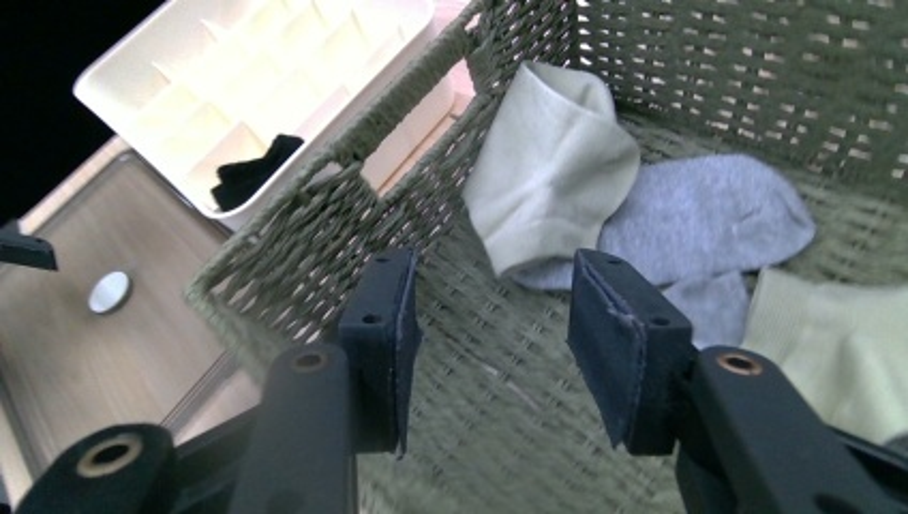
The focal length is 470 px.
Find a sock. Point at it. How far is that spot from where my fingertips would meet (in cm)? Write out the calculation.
Where the fingertips would meet: at (489, 282), depth ≈ 11.2 cm
Sock: at (549, 180), depth ≈ 23.0 cm
Forward = object depth - fingertip depth = 23.0 - 11.2 = 11.8 cm
Right of the fingertips ≈ 3.9 cm
Down from the fingertips ≈ -4.3 cm
Distance = √(forward² + right² + down²) = √(11.8² + 3.9² + (-4.3)²) = 13.2 cm
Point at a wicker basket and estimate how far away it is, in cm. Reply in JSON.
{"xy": [769, 80], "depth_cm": 23.0}
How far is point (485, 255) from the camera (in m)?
0.278
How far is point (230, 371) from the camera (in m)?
0.297
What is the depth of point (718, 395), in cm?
6.1
